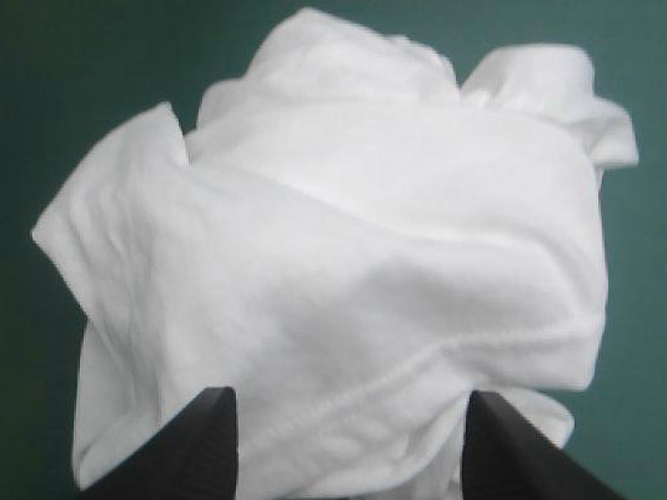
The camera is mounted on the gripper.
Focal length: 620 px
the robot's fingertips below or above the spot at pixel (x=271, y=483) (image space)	above
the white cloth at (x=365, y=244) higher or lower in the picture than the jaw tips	higher
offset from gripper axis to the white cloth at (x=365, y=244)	0.4 cm right; 2.2 cm up
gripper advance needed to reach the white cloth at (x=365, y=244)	5.3 cm
